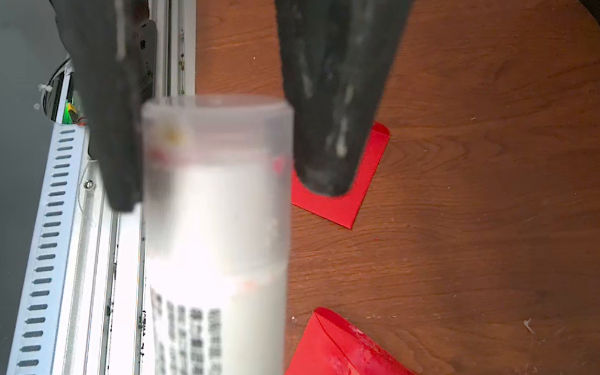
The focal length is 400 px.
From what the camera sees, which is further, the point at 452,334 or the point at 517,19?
the point at 517,19

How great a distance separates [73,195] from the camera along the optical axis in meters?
0.371

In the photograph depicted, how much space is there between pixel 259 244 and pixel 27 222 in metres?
0.393

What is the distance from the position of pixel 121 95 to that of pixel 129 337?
31.1 cm

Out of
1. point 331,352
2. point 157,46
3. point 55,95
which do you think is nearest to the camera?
point 331,352

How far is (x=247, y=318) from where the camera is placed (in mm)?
61

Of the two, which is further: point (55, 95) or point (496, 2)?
point (496, 2)

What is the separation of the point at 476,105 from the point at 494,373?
0.240 meters

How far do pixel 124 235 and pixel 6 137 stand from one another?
191mm

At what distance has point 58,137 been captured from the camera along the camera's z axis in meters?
0.401

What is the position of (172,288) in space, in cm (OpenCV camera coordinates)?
(-2.0, 1.4, 5.9)

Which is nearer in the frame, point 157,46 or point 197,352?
point 197,352

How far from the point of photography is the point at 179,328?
0.060m

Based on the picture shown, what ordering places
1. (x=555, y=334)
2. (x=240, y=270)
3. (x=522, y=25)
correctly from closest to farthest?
(x=240, y=270) → (x=555, y=334) → (x=522, y=25)

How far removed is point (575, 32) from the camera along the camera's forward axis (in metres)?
0.504

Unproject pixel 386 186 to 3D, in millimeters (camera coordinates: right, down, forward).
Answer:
(76, -1, 400)

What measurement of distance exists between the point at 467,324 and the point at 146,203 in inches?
13.32

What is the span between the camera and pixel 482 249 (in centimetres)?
37.8

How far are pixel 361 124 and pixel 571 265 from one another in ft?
1.235

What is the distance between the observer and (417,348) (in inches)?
13.20

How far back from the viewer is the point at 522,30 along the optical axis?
1.641 feet

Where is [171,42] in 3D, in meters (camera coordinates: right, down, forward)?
(-0.164, -0.171, 0.484)

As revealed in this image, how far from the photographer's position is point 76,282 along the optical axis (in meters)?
0.332
